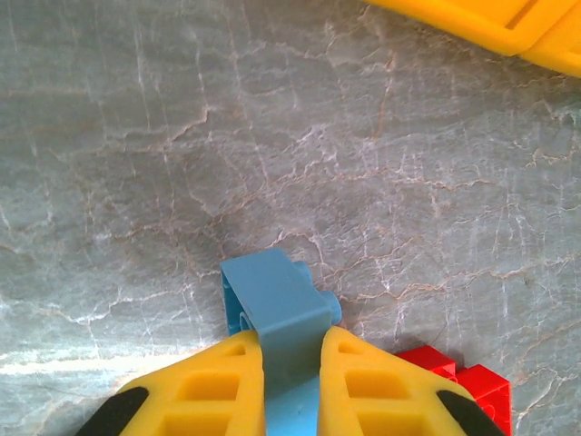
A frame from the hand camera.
how far apart pixel (291,116) and the light blue studded plastic brick at pixel (277,313)
No need to be exact. Tell me briefly.
Answer:
Best guess: 9cm.
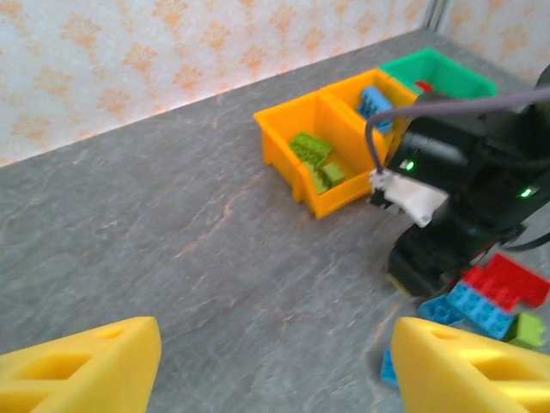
how far apart pixel (227,396) and the loose legos at pixel (496,298)
No need to be exact. Tell me briefly.
Answer:
Best guess: 32cm.
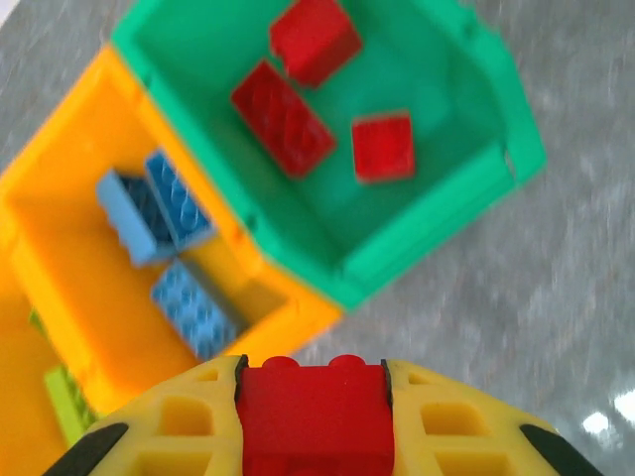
how far apart pixel (316,199) and the green bin at pixel (437,224)
No need to be exact. Tell me briefly.
Answer:
Best guess: 8cm.
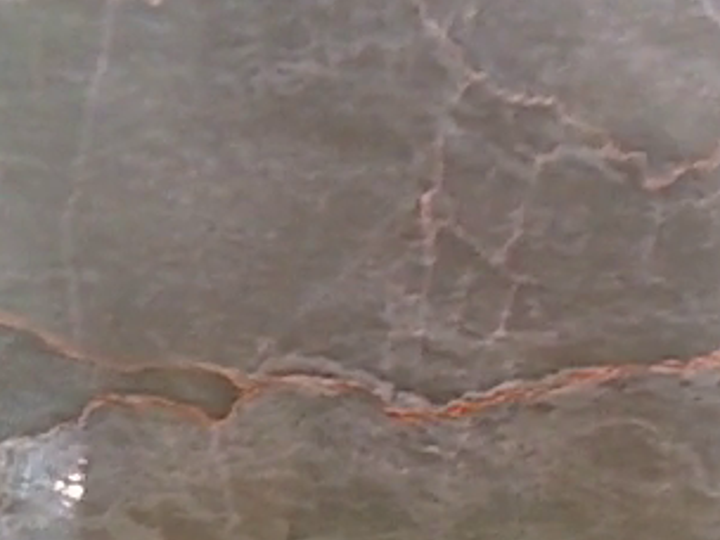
how far apart pixel (342,79) and pixel (84,479)
No need to be exact. Tell me briefly.
Answer:
Best guess: 4cm.
